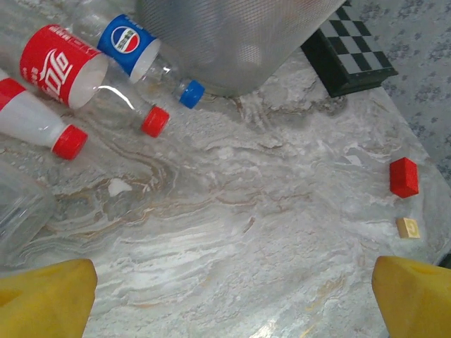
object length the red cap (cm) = 2.9
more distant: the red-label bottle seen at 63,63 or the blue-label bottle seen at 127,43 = blue-label bottle
